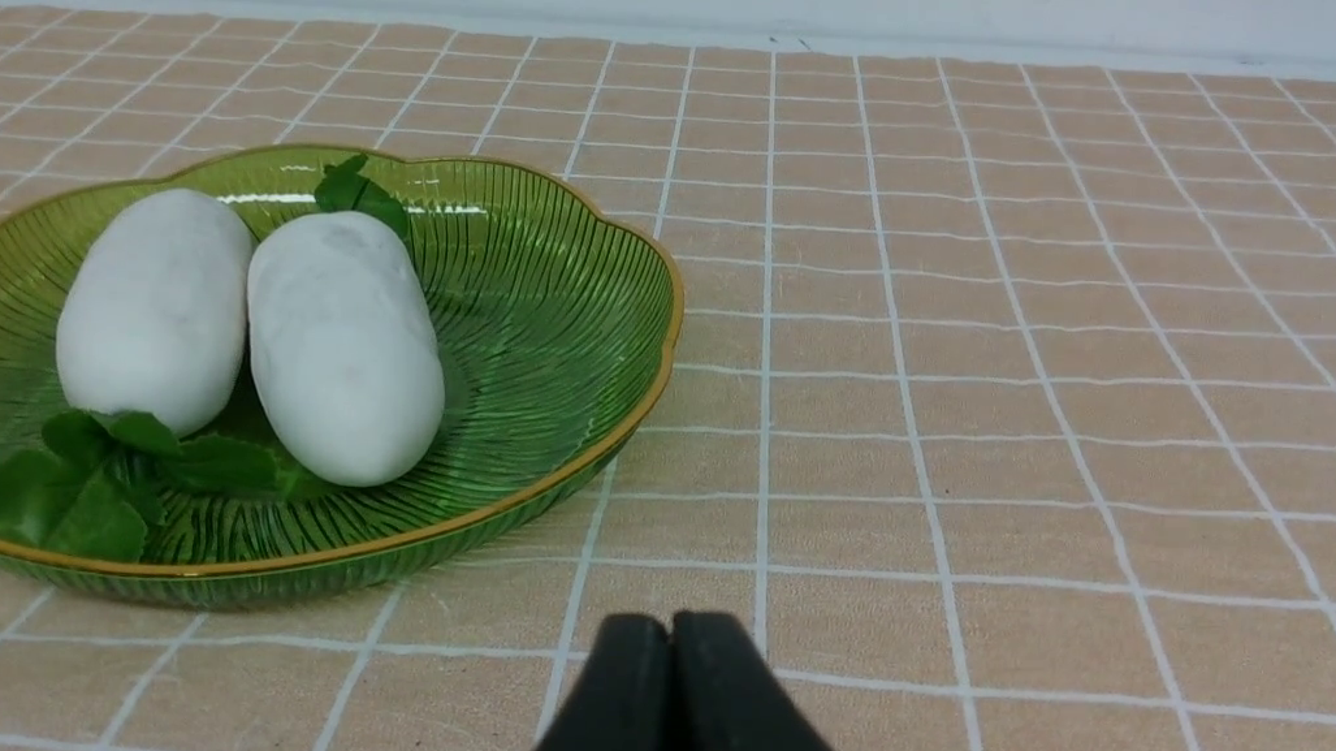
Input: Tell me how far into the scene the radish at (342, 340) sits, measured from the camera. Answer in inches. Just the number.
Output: 13.0
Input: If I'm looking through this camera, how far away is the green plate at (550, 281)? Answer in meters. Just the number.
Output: 0.428
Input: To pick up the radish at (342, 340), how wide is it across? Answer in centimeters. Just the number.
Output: 5.3
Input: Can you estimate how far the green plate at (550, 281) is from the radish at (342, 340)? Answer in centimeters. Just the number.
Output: 11.5
